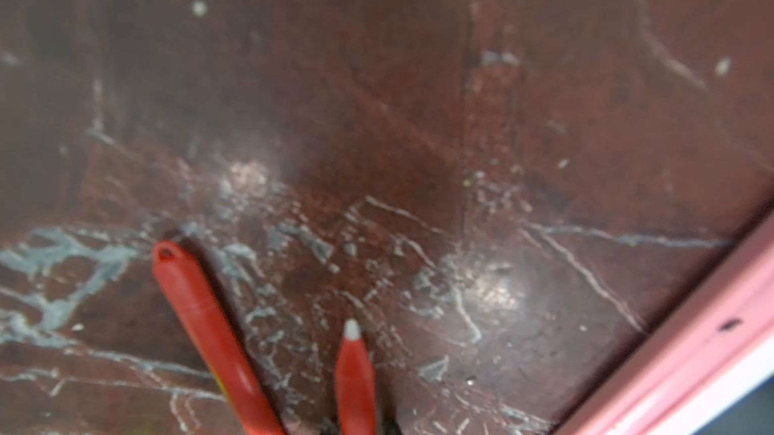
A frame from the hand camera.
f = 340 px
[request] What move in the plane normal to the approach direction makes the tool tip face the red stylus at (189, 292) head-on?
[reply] 3.5 centimetres left and 4.8 centimetres up, then it's aligned.
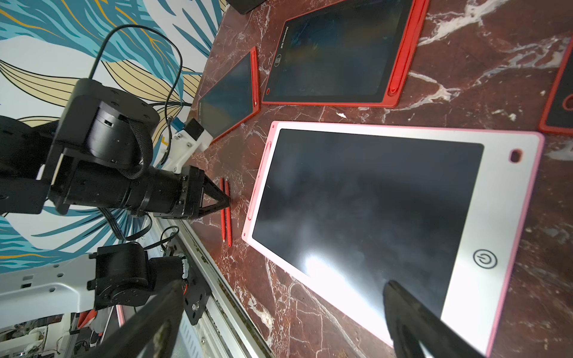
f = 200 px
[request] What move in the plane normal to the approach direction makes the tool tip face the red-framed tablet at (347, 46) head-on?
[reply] 8.4 centimetres right and 11.2 centimetres up, then it's aligned.
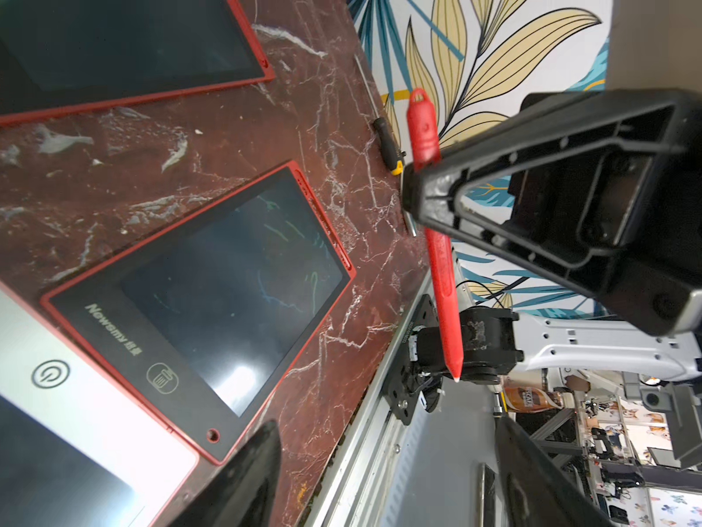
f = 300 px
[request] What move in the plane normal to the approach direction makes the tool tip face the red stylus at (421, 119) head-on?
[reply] 1.0 centimetres right and 8.4 centimetres up, then it's aligned.
